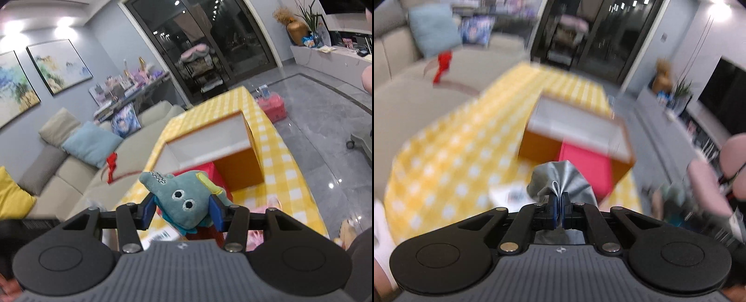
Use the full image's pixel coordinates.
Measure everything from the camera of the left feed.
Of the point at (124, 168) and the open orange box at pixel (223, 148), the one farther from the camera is the point at (124, 168).
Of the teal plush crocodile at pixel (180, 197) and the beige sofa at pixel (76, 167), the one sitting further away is the beige sofa.
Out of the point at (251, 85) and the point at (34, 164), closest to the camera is the point at (34, 164).
